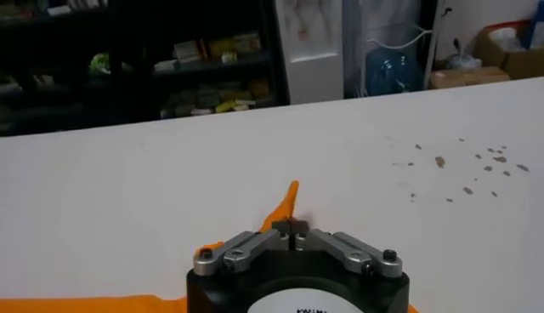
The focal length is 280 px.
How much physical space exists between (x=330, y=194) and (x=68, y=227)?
29.7 centimetres

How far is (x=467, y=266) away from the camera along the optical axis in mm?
207

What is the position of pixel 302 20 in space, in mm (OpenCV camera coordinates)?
(128, -648, 1315)

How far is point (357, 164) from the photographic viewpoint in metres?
0.31

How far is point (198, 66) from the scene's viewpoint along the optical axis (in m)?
1.60

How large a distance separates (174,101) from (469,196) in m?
1.85

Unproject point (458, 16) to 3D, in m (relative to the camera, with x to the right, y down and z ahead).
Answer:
(1.053, -0.808, 1.583)

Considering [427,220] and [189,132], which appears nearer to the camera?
[427,220]

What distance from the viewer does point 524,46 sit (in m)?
1.55

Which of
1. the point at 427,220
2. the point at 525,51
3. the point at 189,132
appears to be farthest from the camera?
the point at 525,51

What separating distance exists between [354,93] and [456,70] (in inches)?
20.71

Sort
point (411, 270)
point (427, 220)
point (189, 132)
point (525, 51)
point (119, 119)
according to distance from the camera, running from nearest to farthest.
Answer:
point (411, 270)
point (427, 220)
point (189, 132)
point (119, 119)
point (525, 51)

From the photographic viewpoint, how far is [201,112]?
5.900 feet

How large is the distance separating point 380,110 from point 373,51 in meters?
1.32

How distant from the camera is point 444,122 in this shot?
1.101ft

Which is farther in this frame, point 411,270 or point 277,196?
point 277,196

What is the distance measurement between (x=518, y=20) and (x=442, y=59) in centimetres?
40.8

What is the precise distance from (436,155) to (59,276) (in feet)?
1.32

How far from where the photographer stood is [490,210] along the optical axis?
23.8 centimetres

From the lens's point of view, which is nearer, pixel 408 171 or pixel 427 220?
pixel 427 220

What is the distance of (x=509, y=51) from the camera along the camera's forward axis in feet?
4.59

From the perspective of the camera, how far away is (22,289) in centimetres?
26.3

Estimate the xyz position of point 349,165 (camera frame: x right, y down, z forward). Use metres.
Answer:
(0.083, 0.009, 0.310)
